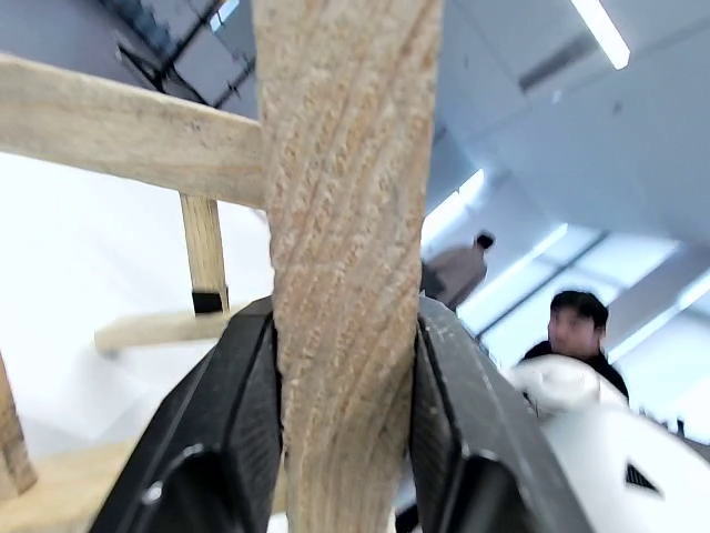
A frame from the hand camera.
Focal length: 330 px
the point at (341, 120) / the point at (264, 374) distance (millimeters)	50
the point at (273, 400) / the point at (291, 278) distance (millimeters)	25
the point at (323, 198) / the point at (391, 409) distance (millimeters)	46
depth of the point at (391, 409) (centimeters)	7
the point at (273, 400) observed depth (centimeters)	7
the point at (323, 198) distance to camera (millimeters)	65
